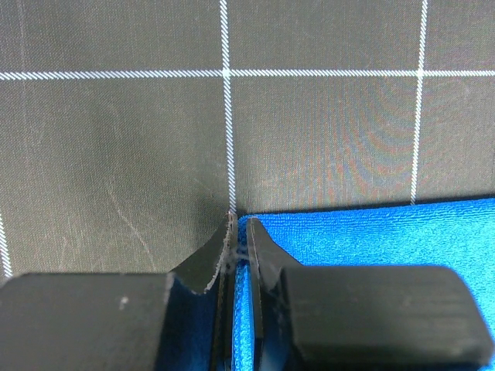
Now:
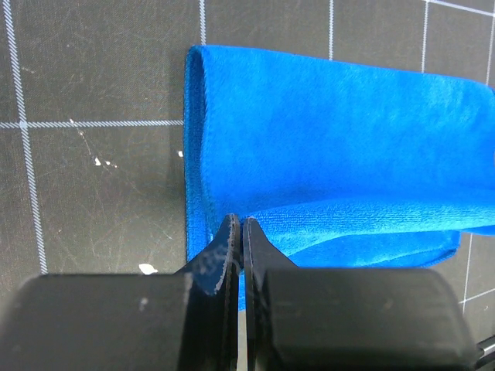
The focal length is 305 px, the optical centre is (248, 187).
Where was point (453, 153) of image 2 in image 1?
out of view
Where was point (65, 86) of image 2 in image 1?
out of view
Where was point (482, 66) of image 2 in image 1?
out of view
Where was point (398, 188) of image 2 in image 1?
out of view
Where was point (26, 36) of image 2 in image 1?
out of view
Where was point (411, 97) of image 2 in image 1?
out of view
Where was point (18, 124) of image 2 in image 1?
out of view
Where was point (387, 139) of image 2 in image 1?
out of view
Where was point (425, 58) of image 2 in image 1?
out of view
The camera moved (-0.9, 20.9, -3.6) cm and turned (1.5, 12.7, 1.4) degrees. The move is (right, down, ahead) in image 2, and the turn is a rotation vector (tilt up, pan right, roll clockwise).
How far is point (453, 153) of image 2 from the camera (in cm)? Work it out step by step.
Same point in image 1: out of view, so can't triangulate
Estimated depth ≈ 28.7 cm
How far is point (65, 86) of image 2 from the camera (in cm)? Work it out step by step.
Same point in image 1: out of view, so can't triangulate
Estimated depth ≈ 17.0 cm
